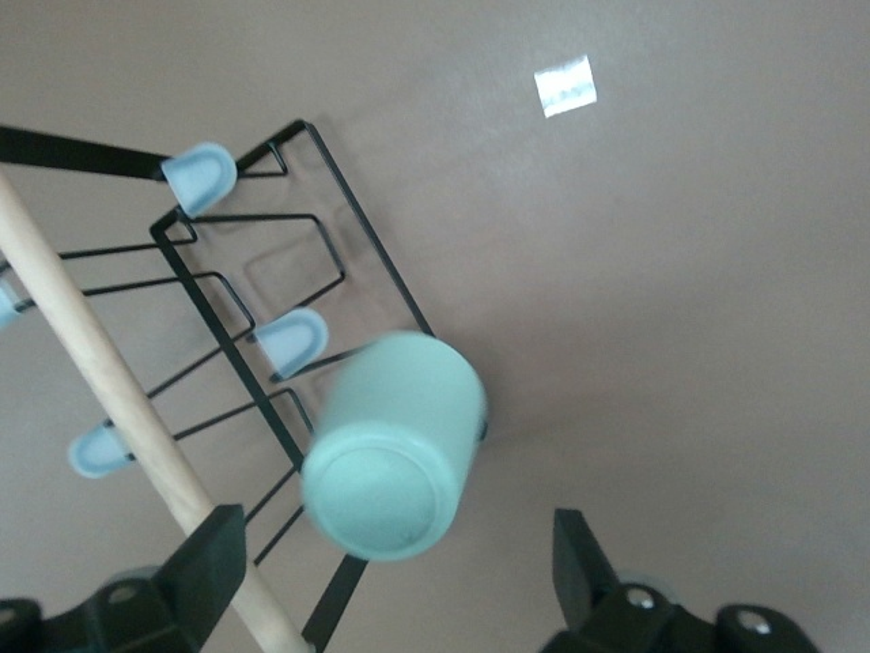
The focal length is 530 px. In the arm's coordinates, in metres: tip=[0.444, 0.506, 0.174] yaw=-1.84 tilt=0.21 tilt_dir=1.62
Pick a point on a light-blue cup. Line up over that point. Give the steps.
Light-blue cup: at (397, 436)
Spot straight below the gripper: (431, 463)
Gap right in the image ≈ -0.013 m
Gap up in the image ≈ 0.010 m
Image right, in the arm's axes = (cos(yaw), sin(yaw)) = (cos(-1.84), sin(-1.84)) = (-0.266, -0.964)
Image up, in the arm's axes = (-sin(yaw), cos(yaw)) = (0.964, -0.266)
Move = gap right · image right + gap up · image up = -0.013 · (-0.266, -0.964) + 0.010 · (0.964, -0.266) = (0.013, 0.010) m
Goal = tip + move = (0.444, 0.506) + (0.013, 0.010) = (0.457, 0.516) m
Distance to move = √(0.013² + 0.010²) = 0.016 m
Lined up before the move (within 0.02 m)? 0.016 < 0.02, so yes
